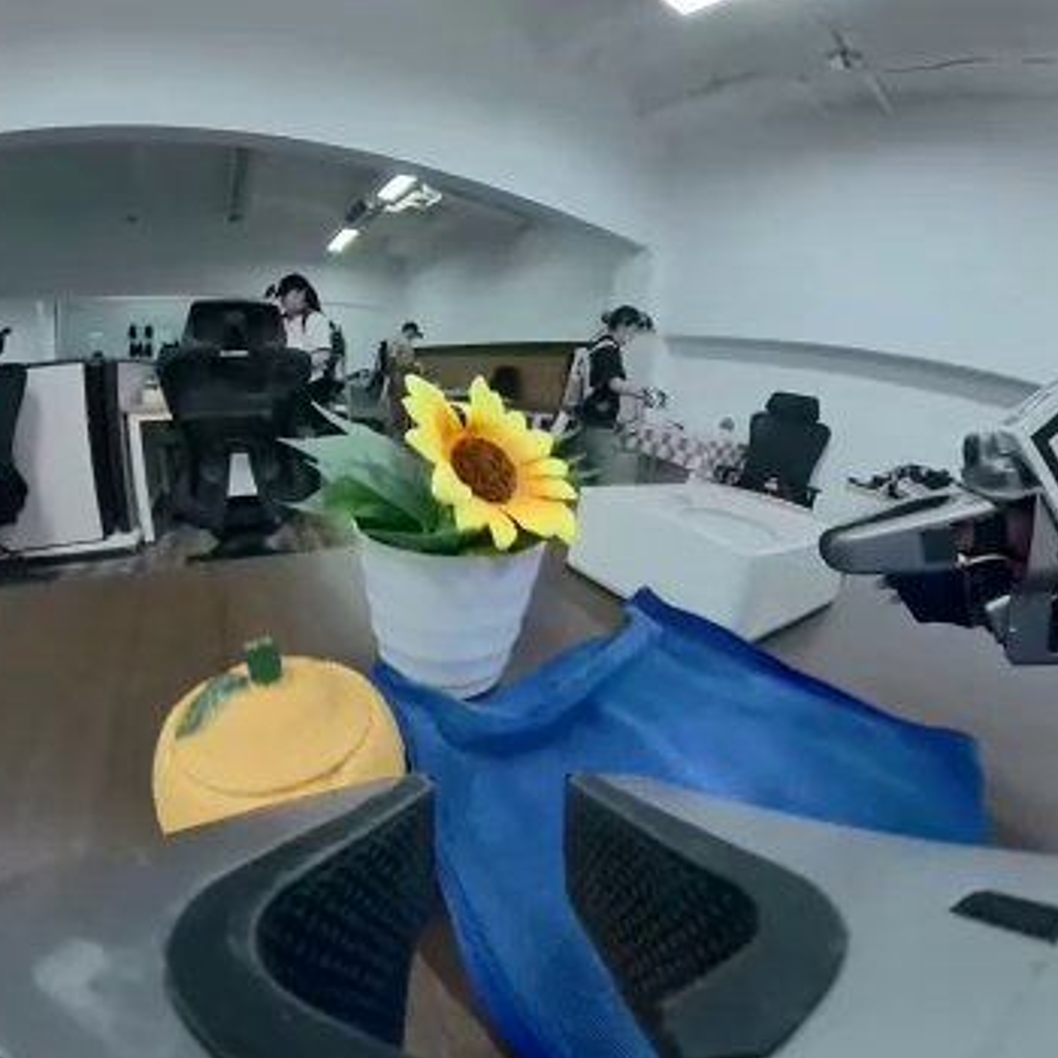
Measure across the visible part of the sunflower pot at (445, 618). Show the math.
True span ≈ 8.2 cm
Opposite edges: (369, 614), (520, 622)
Apparent span = √((520 − 369)² + (622 − 614)²) = 151 px
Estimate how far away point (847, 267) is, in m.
2.004
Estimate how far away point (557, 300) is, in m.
3.897
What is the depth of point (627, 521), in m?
0.404
